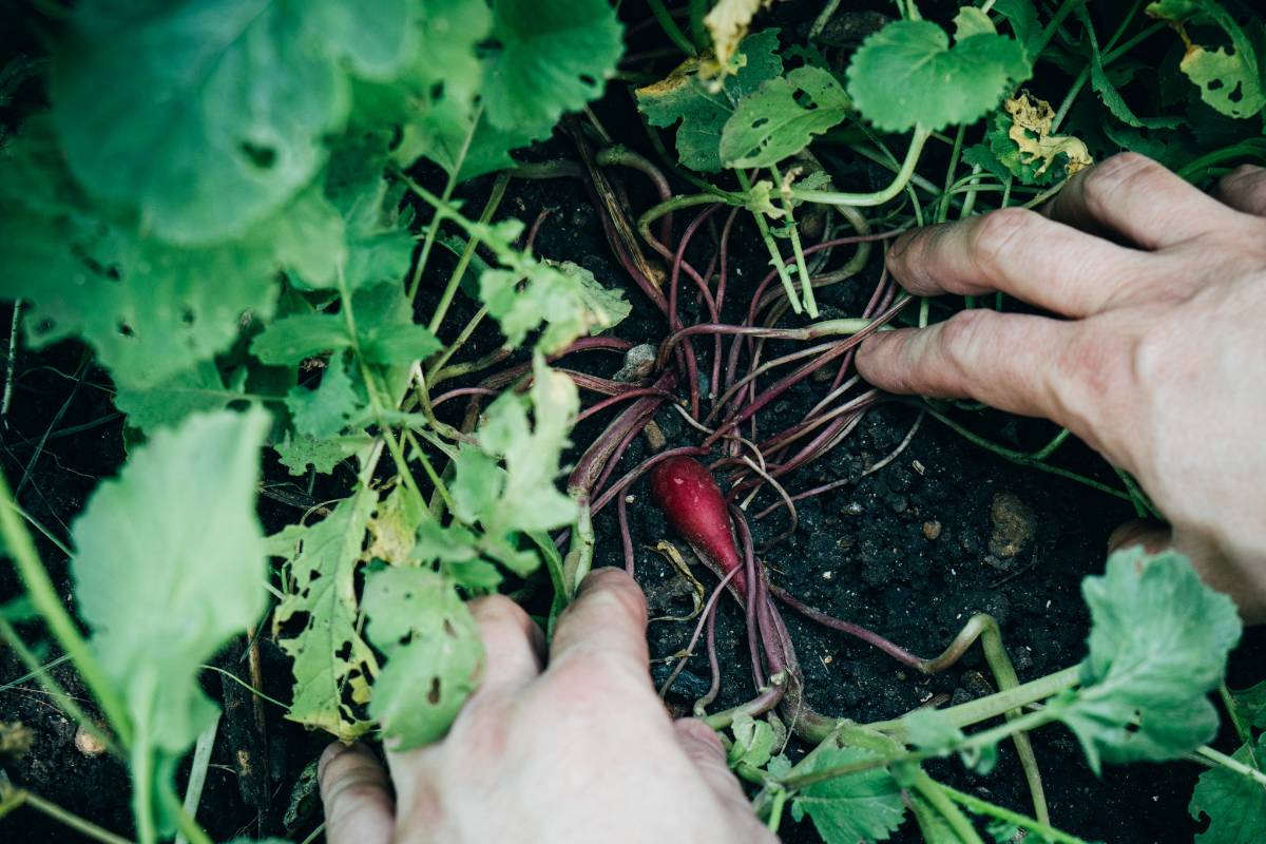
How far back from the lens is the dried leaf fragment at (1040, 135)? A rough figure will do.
0.33 meters
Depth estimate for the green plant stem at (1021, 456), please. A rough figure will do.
0.34 meters
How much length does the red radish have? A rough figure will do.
0.04 meters
